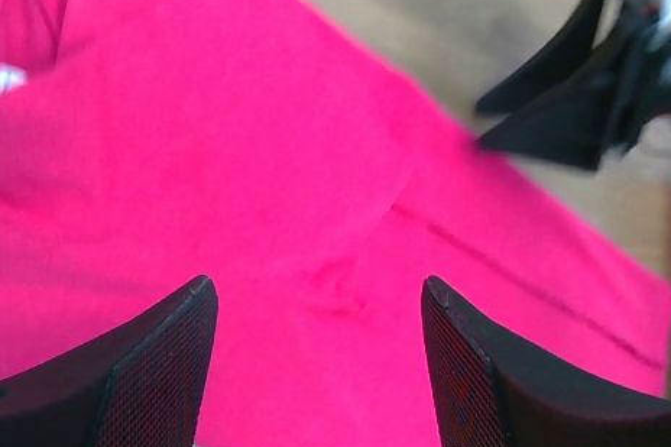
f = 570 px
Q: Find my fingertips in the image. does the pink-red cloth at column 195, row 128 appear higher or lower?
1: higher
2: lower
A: 1
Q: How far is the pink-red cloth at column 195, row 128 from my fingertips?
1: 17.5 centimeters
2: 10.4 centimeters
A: 1
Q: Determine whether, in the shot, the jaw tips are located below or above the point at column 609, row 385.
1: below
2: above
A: 2
